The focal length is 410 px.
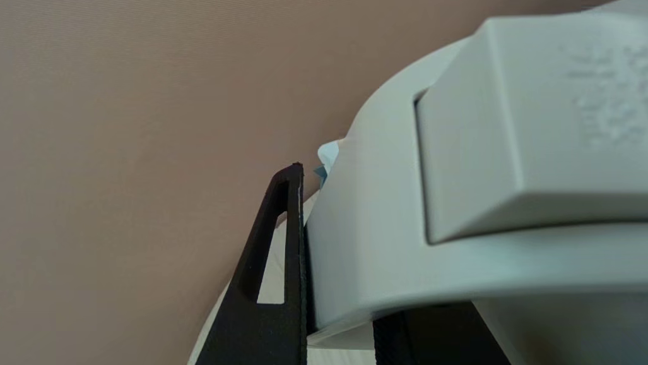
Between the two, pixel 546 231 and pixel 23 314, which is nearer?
pixel 546 231

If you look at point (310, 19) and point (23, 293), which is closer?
point (310, 19)

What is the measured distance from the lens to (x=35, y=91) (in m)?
0.325

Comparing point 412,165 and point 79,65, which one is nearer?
point 412,165

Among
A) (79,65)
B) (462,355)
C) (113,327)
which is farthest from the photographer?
(113,327)

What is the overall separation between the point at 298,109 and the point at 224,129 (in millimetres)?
83

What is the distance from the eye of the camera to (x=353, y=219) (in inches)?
2.99

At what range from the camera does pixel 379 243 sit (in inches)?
2.64

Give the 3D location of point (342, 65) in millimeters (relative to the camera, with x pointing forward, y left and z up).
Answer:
(444, -19, 123)

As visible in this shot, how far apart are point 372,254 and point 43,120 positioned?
377mm

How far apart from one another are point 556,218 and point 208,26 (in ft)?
1.178

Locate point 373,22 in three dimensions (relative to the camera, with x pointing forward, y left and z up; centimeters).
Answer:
(42.8, -5.0, 16.2)

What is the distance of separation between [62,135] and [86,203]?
8.5 cm

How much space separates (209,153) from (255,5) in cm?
15.9

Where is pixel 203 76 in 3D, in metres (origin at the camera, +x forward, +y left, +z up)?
(0.383, 0.113, 0.098)

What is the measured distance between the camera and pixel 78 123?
0.358 m

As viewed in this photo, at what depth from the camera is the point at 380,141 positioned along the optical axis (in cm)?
7.3

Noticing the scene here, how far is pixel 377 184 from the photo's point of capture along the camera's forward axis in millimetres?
70

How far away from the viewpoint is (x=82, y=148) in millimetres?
374

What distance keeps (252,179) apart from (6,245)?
26.6 centimetres

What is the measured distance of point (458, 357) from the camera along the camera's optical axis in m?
0.076

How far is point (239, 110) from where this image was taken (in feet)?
1.388

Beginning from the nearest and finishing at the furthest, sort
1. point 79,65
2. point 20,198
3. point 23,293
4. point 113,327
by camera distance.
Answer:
1. point 79,65
2. point 20,198
3. point 23,293
4. point 113,327
